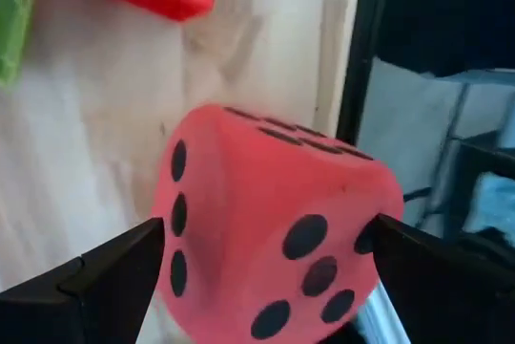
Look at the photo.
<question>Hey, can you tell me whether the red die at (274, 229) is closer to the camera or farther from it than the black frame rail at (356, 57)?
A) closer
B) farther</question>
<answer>A</answer>
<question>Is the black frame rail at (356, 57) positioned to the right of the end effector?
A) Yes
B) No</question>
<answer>A</answer>
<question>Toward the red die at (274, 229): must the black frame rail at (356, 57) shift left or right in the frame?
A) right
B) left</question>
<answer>B</answer>
